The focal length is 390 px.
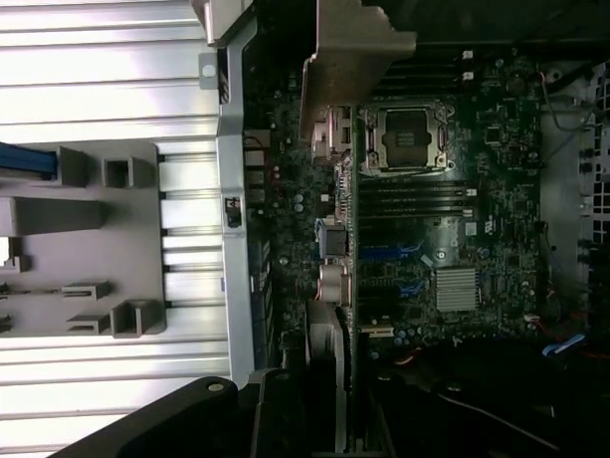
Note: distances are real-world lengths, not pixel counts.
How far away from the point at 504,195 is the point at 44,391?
1.801 ft

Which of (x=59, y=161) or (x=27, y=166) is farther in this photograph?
(x=59, y=161)

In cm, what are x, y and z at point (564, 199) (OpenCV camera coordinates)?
(28.2, -3.2, 42.3)

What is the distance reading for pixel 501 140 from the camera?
15.96 inches

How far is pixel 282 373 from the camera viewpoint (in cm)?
11.4

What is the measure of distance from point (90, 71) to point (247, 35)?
242mm

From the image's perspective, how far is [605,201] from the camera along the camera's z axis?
15.80 inches

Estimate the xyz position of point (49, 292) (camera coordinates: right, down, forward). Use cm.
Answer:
(-26.8, 6.6, 40.4)

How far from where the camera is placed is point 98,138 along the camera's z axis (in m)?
0.416

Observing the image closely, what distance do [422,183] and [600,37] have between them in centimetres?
21.8

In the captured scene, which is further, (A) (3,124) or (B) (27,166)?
(A) (3,124)

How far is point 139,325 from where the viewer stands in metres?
0.385

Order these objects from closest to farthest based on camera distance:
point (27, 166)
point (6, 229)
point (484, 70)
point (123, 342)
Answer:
point (6, 229) < point (27, 166) < point (484, 70) < point (123, 342)

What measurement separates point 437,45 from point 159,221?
340 mm

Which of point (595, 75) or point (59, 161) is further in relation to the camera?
point (595, 75)

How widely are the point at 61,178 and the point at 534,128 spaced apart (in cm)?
47.8

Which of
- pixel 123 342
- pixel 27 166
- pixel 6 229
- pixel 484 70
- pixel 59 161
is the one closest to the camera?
pixel 6 229

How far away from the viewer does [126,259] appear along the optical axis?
42.0cm

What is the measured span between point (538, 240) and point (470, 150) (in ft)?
0.397

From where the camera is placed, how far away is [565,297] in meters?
0.417

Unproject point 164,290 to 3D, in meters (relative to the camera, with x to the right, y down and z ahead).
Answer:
(-0.154, 0.067, 0.427)

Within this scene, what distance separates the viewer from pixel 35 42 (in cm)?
41.0

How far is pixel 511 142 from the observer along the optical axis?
1.332ft
